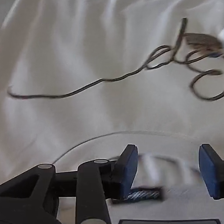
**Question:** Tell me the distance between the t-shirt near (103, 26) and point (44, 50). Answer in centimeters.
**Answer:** 8.9 cm

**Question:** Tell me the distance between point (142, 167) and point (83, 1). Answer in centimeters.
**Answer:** 30.6 cm

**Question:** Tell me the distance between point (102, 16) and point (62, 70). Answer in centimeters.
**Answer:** 12.2 cm

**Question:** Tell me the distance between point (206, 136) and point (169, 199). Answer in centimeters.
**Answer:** 6.4 cm

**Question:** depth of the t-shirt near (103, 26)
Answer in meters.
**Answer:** 0.343 m

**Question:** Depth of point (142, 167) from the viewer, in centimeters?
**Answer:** 19.1 cm

